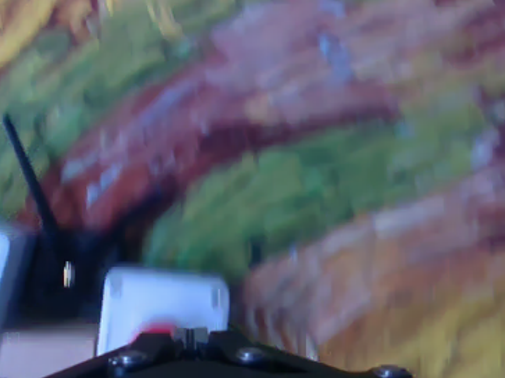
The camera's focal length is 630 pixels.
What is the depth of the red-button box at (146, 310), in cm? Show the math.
Physical size ≈ 7.2 cm
Endpoints: (100, 310), (228, 310)
Apparent size = 228 − 100 = 128 px
Depth = focal length × physical size ÷ apparent size = 630 × 7.2 ÷ 128 = 35.4 cm
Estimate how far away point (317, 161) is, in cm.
42.6
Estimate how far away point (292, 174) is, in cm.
42.5
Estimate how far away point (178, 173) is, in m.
0.426
